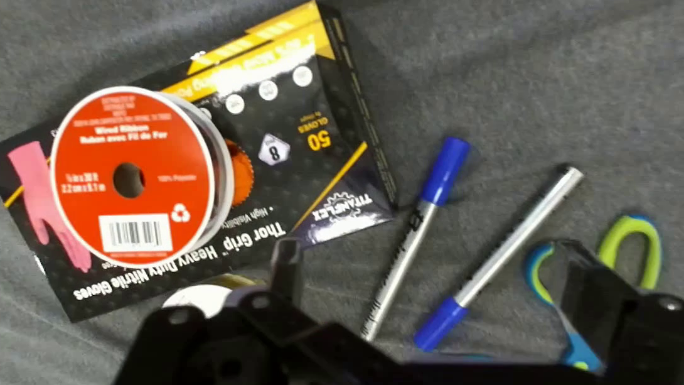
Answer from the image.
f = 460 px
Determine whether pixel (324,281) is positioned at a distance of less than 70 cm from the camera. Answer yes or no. Yes.
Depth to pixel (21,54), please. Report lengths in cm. 33.9 cm.
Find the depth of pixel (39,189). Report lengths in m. 0.302 m.
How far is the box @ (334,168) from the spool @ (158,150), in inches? 3.8 in.
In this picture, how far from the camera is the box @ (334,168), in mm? 273 mm.
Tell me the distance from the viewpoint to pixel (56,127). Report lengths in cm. 29.2 cm.
